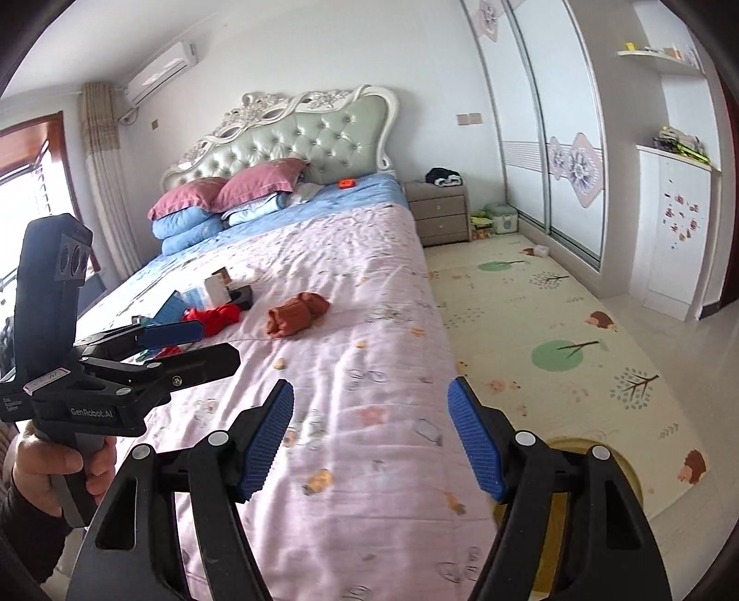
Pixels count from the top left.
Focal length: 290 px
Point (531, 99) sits 1.097 meters from the camera.
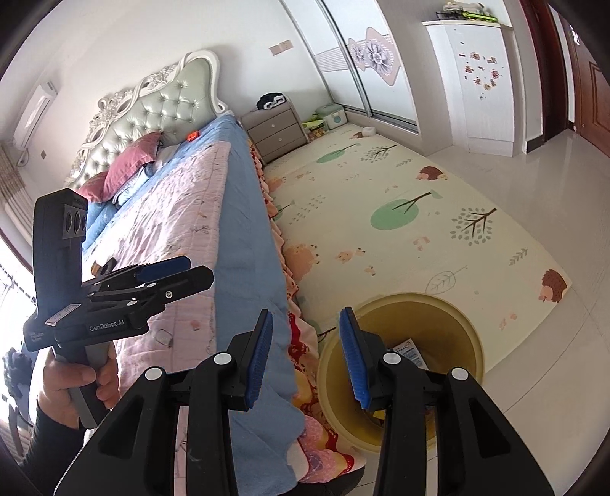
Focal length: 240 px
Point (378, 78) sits 1.042 meters from the camera.
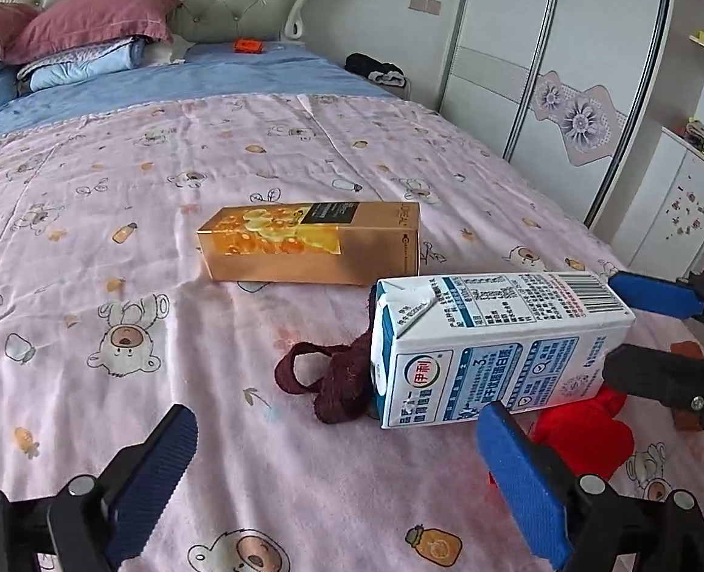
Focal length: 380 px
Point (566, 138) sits 1.331 meters from the camera.
